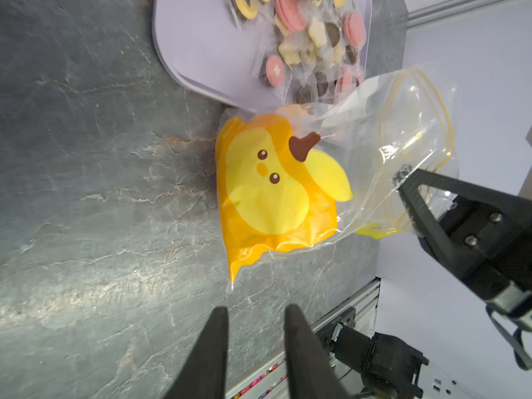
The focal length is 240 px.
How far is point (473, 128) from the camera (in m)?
0.596
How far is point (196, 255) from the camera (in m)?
0.224
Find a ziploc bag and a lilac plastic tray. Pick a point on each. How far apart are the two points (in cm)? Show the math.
Ziploc bag: pixel (315, 165), depth ≈ 16.2 cm
Lilac plastic tray: pixel (207, 50), depth ≈ 20.5 cm
Difference in the image plane ≈ 12.6 cm
Depth difference = 20.5 − 16.2 = 4.3 cm
Distance = √(difference in the image plane² + depth difference²) = √(12.6² + 4.3²) = 13.3 cm
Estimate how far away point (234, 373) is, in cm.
28.1
